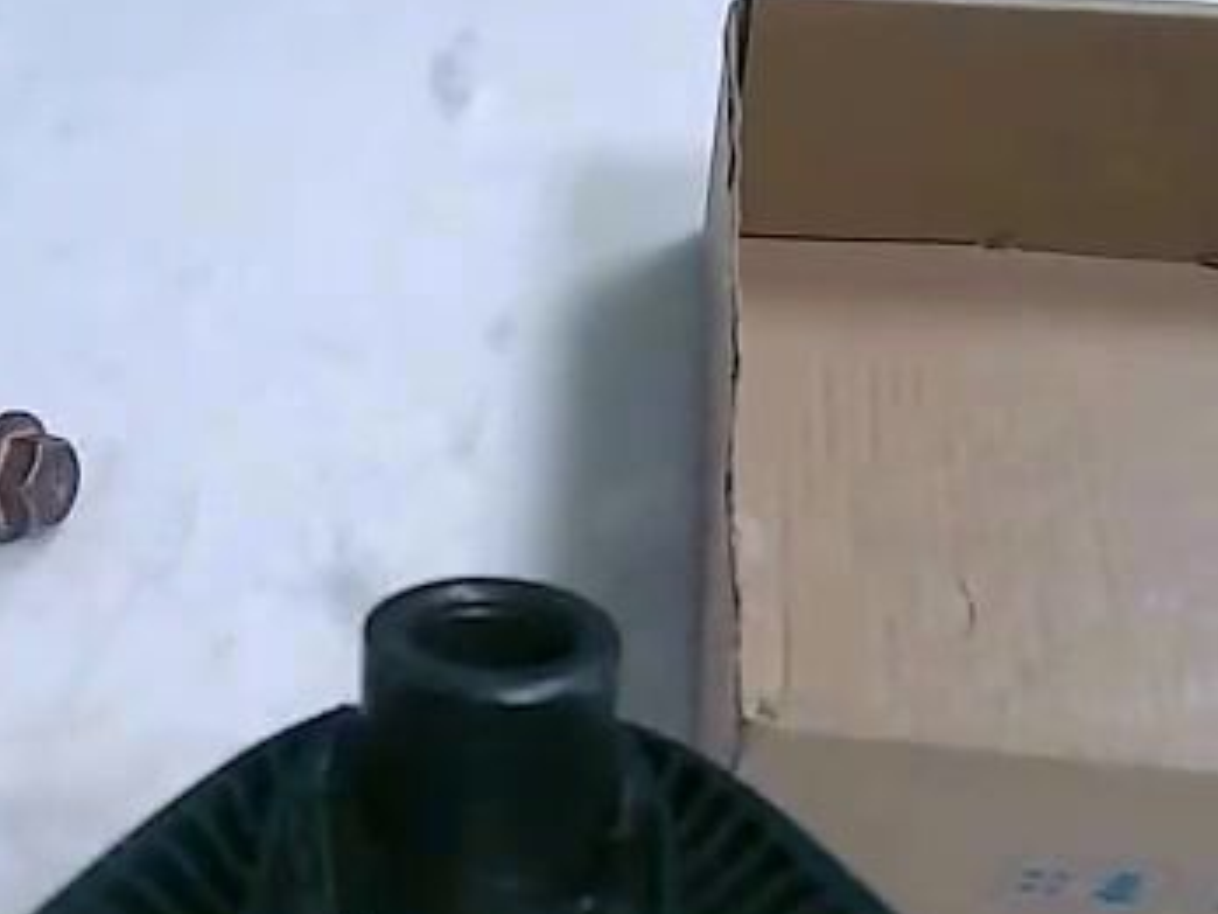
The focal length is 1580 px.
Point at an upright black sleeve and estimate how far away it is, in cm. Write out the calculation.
Pixel: (481, 905)
Edge pixels: (327, 838), (652, 838)
Size in pixels = 652 - 327 = 325 px
True size: about 2.5 cm
Distance = focal length * true size / size in pixels = 1580 * 2.5 / 325 = 12.2 cm
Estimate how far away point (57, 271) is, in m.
0.278
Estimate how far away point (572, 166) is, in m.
0.297
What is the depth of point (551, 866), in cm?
11.9
